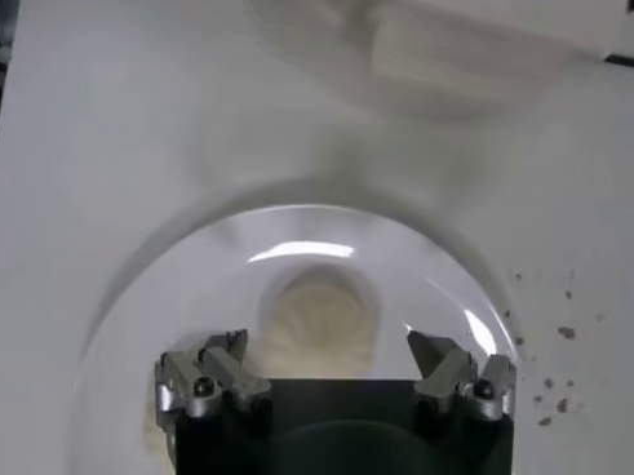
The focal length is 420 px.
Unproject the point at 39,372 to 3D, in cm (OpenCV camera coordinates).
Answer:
(-19.3, 9.4, 28.7)

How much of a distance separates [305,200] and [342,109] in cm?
7.9

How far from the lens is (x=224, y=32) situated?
1.081 ft

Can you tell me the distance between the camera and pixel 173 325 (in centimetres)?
28.7

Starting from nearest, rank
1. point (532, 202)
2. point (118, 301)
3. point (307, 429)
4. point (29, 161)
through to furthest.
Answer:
1. point (307, 429)
2. point (118, 301)
3. point (29, 161)
4. point (532, 202)

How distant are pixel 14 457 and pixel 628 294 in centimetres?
47.0

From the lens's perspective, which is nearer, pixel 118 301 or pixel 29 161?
pixel 118 301

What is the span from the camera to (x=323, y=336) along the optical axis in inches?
11.62

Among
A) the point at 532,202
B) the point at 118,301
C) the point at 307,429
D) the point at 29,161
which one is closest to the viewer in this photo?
the point at 307,429

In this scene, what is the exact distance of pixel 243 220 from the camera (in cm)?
28.8

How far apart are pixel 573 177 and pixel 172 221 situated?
0.321 m

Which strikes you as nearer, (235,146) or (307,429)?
(307,429)

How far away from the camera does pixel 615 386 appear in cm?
33.3

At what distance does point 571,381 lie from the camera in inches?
12.98

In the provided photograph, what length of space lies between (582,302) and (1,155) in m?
0.457

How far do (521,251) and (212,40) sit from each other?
0.293 meters

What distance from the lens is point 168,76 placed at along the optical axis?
32.1cm

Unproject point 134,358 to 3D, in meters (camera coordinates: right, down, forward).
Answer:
(-0.122, 0.081, 0.279)

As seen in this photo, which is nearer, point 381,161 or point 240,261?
point 240,261

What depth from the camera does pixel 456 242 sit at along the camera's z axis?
331mm

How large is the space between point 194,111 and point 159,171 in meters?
0.053

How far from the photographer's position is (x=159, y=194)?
31.0 centimetres

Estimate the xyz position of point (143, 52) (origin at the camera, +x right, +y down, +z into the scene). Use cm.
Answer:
(-13.3, -14.2, 32.1)
